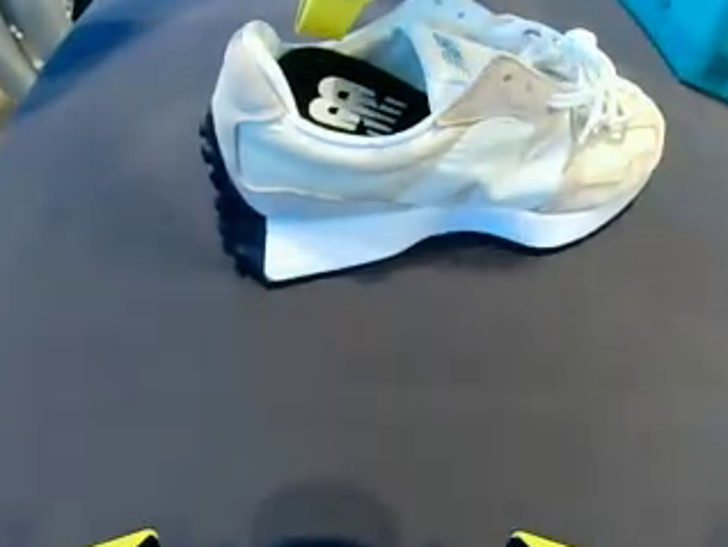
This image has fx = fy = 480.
In this photo, of point (399, 488) and point (568, 300), the one closer to the camera is point (399, 488).
Seen from the camera, point (507, 458) lies at a depth of 21.0 cm.
The camera sees point (555, 26) at a depth of 42.6 cm.
Point (610, 111) is at a depth of 23.5 cm.
Straight-line distance, point (507, 458) to point (500, 220): 12.5 cm.
